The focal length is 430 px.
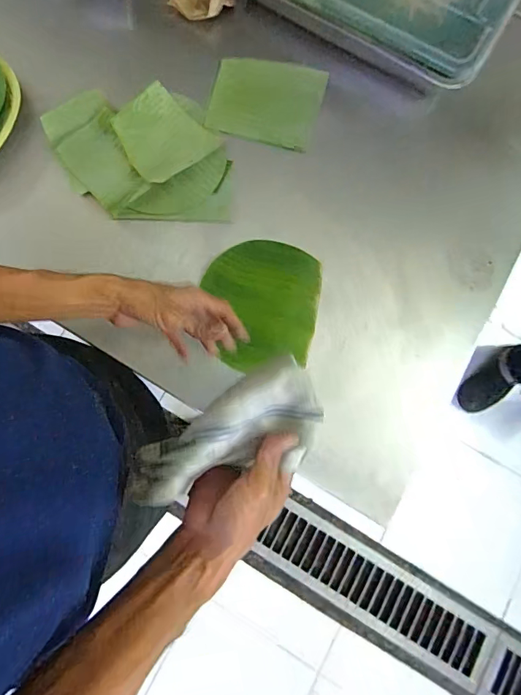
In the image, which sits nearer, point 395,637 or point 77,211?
point 77,211

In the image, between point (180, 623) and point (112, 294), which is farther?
point (112, 294)

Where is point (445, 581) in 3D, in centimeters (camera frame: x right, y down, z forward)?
(55.9, 70.7, 162.7)

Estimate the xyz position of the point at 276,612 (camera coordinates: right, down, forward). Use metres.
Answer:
(0.020, 0.874, 1.674)

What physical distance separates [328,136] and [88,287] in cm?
46.2

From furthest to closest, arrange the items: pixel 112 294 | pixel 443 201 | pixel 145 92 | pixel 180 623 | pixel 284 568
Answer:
pixel 284 568 > pixel 443 201 > pixel 145 92 > pixel 112 294 > pixel 180 623

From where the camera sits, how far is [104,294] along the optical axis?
415mm

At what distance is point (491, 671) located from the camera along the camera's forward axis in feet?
5.368

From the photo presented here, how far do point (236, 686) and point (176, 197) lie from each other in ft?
5.425

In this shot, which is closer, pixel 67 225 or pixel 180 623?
pixel 180 623

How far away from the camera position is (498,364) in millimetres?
1605

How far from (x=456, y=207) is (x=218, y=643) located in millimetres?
1621

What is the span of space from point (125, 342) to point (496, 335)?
152.7cm

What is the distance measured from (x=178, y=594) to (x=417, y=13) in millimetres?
838

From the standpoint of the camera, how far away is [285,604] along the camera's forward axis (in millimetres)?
1686

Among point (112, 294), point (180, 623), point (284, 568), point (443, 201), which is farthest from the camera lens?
point (284, 568)

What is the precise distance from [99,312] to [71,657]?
283 mm

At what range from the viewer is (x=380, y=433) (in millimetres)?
638

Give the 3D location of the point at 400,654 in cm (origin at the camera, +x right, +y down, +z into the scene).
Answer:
(40.6, 92.6, 162.1)

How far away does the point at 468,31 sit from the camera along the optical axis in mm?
601

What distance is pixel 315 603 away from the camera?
1569 millimetres

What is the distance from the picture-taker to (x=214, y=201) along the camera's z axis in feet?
1.999

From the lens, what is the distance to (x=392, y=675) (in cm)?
162.9
